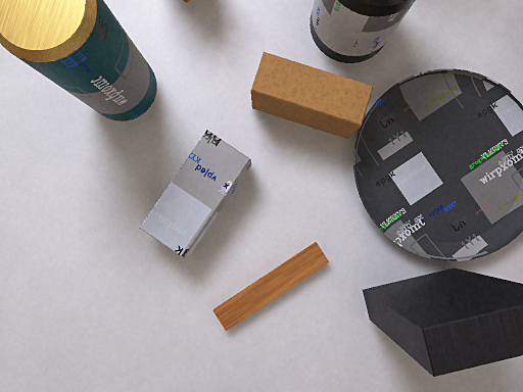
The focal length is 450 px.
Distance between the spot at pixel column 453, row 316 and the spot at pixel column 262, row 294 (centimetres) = 15
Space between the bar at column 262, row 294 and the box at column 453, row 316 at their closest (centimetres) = 3
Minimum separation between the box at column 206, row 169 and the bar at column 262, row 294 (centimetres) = 4
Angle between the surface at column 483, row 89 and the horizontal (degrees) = 29
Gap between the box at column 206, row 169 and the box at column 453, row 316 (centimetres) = 12
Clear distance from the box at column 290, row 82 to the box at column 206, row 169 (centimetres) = 4
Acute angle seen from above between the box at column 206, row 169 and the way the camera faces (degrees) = 34
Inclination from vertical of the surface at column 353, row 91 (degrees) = 90
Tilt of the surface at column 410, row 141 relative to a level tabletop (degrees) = 0
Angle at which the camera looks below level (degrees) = 86
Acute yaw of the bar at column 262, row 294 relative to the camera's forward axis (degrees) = 57
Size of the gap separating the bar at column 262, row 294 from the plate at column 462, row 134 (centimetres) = 4
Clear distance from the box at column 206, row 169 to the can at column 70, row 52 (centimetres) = 5
